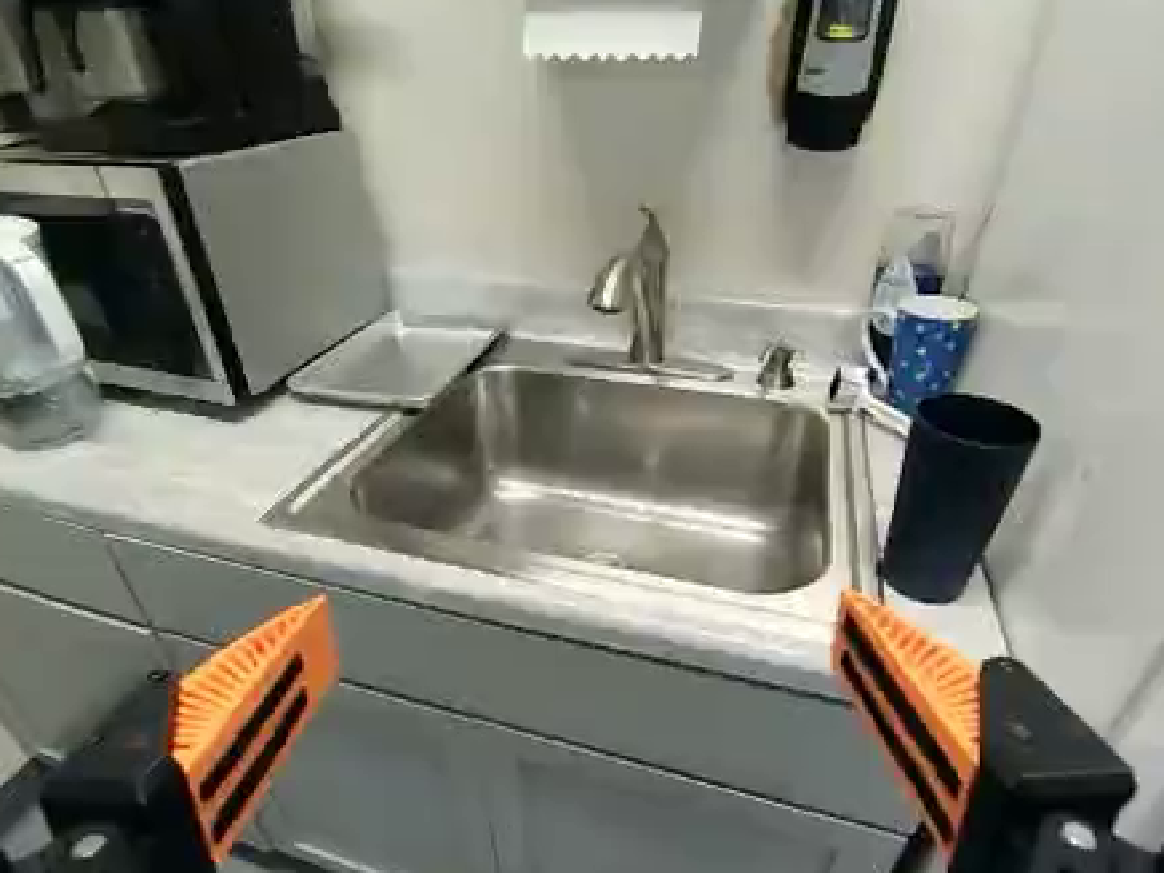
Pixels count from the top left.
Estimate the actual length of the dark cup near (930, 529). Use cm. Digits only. 17.7
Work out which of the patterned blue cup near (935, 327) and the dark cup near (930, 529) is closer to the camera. dark cup
